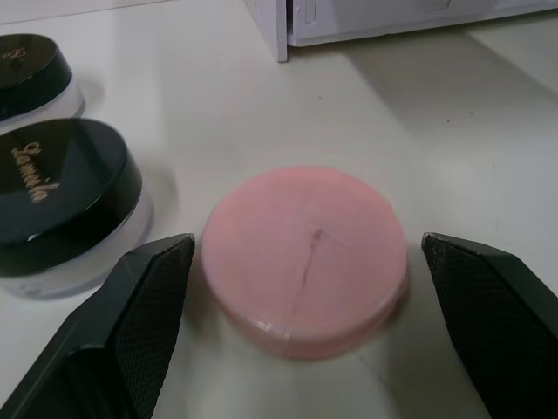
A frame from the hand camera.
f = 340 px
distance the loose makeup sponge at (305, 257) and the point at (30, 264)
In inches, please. 2.7
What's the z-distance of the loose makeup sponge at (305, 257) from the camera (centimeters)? 8.8
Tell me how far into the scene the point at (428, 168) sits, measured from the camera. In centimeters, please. 12.4
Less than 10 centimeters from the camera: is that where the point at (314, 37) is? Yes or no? No
